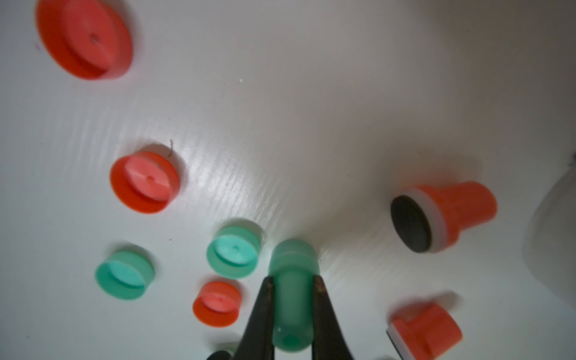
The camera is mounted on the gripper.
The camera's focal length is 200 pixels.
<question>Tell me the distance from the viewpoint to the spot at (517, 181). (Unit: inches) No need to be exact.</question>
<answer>4 inches</answer>
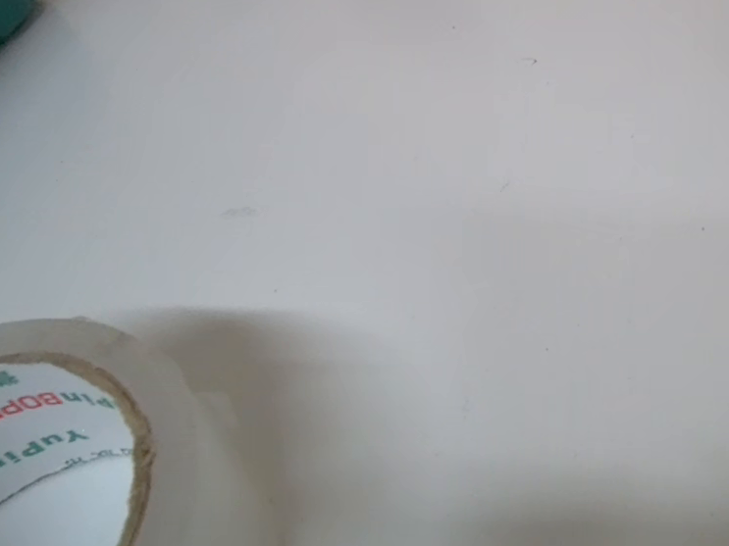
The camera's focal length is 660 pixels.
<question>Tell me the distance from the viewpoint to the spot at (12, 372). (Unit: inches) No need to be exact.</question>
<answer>7 inches</answer>
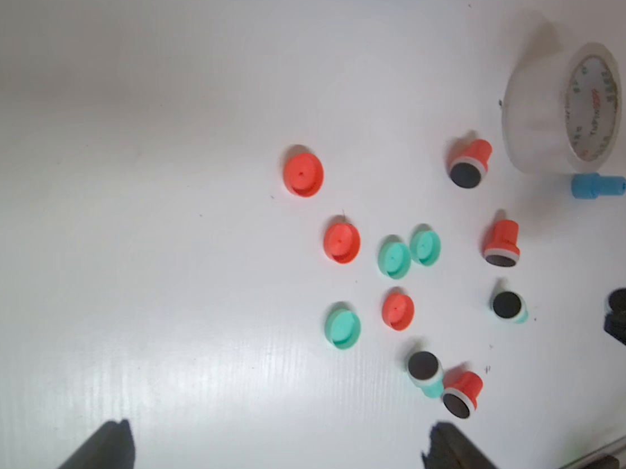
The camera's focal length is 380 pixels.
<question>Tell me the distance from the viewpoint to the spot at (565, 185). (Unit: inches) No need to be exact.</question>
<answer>16 inches</answer>
